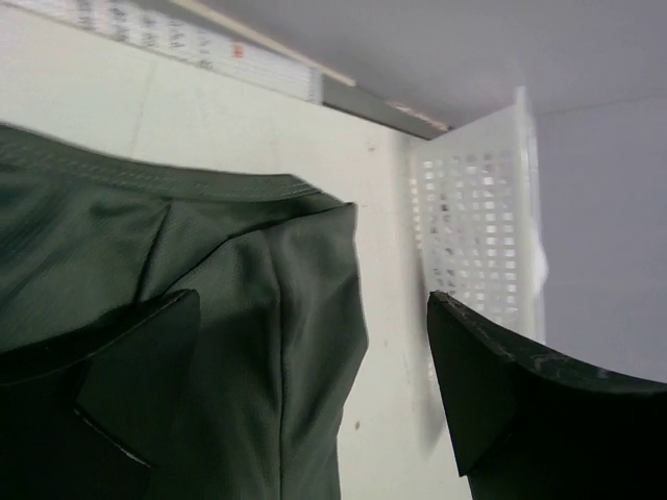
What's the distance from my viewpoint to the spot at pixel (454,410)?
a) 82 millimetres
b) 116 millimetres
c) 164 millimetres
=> b)
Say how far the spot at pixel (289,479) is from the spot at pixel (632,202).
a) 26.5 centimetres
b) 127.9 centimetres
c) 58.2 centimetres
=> c)
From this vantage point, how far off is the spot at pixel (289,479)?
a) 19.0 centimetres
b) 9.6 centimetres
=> a)
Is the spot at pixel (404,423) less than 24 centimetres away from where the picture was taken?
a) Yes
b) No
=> b)
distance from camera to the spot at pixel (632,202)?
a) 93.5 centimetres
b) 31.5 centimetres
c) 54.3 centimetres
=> c)
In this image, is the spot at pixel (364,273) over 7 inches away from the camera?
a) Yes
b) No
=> a)
